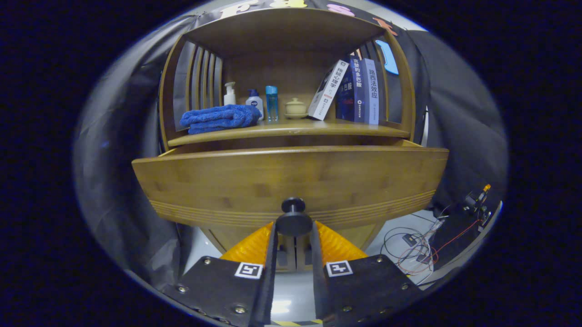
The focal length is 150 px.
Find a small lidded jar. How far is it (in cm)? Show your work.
Position in the image: (295, 108)
Opposite edges: (284, 108), (307, 108)
Apparent size = 307 − 284 = 23 px
Real size ≈ 7.3 cm
Distance from the camera = focal length × real size / apparent size = 150 × 7.3 / 23 = 47.6 cm
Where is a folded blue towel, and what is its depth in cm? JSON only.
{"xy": [219, 117], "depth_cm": 26.5}
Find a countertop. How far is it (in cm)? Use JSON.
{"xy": [291, 129], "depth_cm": 23.8}
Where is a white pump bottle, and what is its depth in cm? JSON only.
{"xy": [230, 94], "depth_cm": 43.2}
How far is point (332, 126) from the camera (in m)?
0.265
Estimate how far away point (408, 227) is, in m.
0.764
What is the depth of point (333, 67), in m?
0.361
